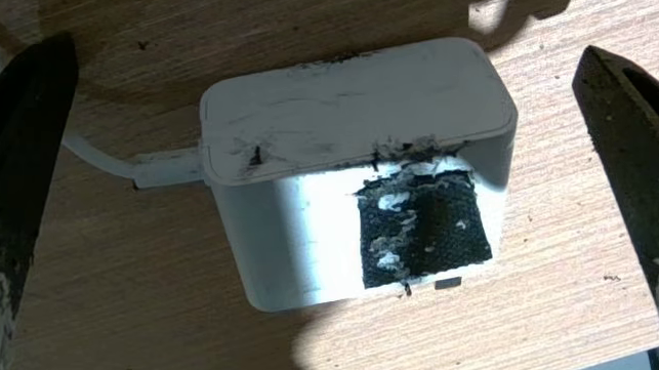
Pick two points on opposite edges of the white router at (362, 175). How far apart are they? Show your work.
Actual span ~ 5.2 cm
Edge pixels: (217, 203), (511, 148)
Span in the image = sqrt((511 - 217)**2 + (203 - 148)**2) = 299 px
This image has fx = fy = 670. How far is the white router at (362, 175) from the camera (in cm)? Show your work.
Depth = focal length * actual span / span in the image = 670 * 5.2 / 299 = 11.7 cm
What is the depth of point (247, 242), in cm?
12.2
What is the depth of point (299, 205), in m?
0.12
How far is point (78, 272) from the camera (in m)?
0.17
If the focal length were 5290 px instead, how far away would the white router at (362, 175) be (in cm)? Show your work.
Depth = focal length * actual span / span in the image = 5290 * 5.2 / 299 = 92.0 cm
